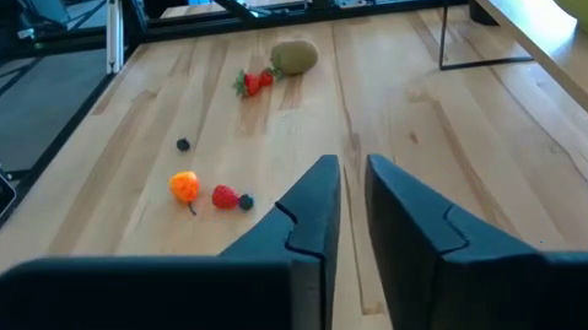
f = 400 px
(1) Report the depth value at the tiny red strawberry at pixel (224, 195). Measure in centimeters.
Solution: 39.9 cm
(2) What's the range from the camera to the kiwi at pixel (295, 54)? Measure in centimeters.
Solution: 59.8 cm
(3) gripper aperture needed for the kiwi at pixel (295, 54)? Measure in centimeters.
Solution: 4.9 cm
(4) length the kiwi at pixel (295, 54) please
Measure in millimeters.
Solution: 70 mm
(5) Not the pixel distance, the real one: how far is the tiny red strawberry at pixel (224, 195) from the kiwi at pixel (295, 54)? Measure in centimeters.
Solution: 26.7 cm
